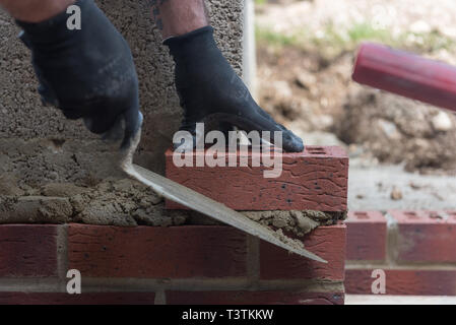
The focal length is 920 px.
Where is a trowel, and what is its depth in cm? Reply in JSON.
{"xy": [204, 203], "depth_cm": 105.1}
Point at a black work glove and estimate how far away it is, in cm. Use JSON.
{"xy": [217, 89], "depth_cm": 109.5}
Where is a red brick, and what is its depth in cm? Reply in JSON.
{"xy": [277, 193], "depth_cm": 110.5}
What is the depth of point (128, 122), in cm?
95.8
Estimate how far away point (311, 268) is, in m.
1.12
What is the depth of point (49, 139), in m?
1.16
